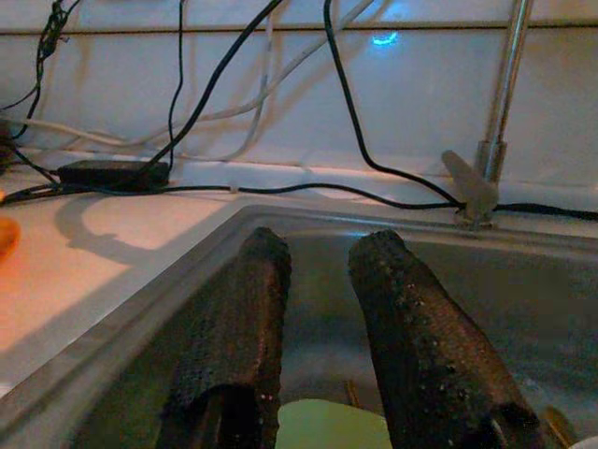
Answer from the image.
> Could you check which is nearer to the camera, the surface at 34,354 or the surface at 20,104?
surface at 34,354
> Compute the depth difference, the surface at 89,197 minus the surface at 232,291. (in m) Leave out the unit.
0.39
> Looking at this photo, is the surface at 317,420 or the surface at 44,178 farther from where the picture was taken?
surface at 44,178
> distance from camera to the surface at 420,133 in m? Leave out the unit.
0.42
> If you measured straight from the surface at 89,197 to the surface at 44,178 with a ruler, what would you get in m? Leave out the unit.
0.11
